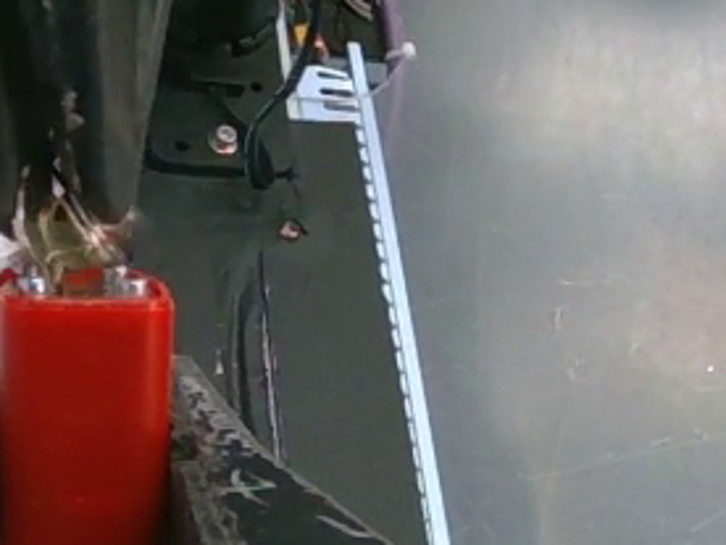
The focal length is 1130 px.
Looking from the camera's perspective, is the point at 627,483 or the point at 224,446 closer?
the point at 224,446

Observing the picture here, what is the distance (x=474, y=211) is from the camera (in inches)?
22.87

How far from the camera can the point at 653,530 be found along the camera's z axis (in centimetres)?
52.7

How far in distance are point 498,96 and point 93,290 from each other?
1.758 feet

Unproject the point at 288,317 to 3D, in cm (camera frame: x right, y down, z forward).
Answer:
(-3.5, 2.0, 50.9)

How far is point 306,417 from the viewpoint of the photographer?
48.8 cm

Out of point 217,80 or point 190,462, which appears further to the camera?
point 217,80

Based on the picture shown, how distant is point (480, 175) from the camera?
0.594 meters

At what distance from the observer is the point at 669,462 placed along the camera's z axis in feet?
1.797

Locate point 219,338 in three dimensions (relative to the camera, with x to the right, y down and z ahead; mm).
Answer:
(-63, 29, 493)

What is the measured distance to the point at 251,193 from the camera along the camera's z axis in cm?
53.5

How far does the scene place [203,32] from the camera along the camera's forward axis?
0.545 m

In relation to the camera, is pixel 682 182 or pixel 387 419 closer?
pixel 387 419

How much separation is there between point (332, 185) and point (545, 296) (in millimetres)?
112

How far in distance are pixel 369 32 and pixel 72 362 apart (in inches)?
20.85

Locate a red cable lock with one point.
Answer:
(77, 448)

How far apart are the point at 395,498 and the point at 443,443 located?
0.121ft

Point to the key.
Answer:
(72, 235)

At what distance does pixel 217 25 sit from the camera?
1.775 ft
